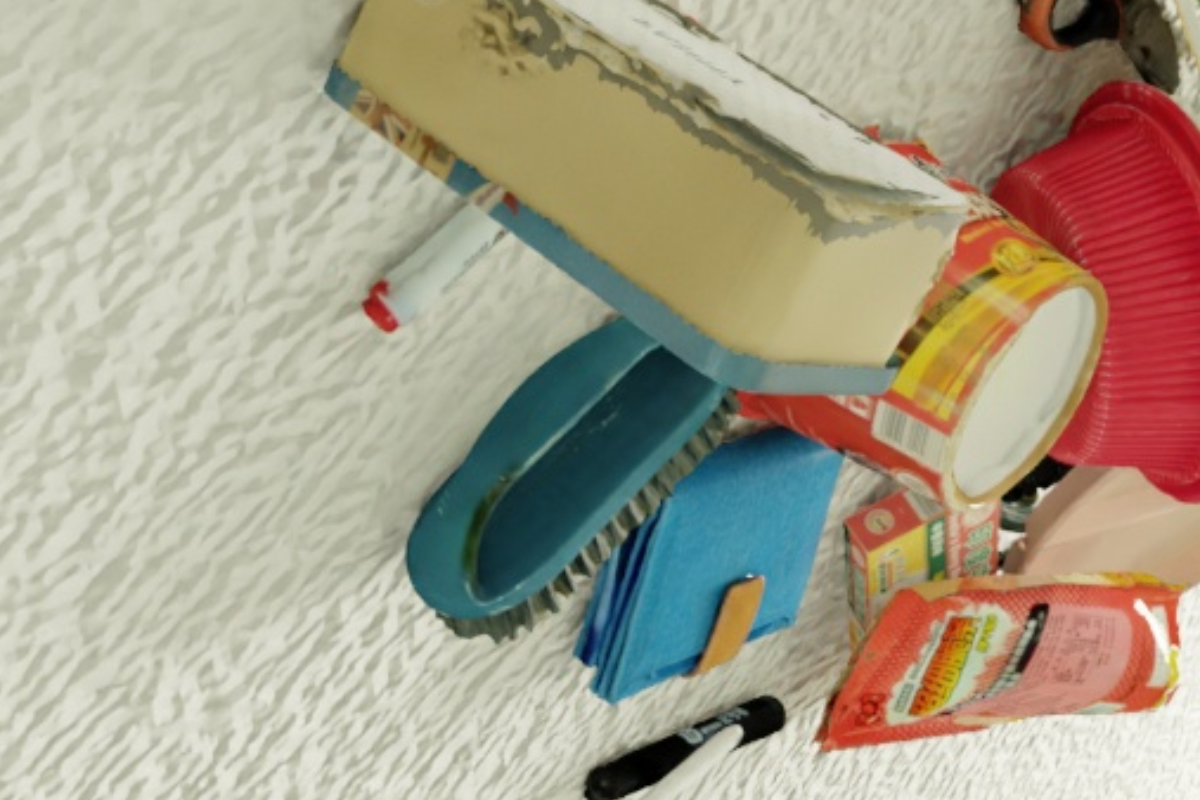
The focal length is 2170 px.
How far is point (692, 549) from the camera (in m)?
0.889
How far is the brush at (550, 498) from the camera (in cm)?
75.0
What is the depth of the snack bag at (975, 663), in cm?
111.1
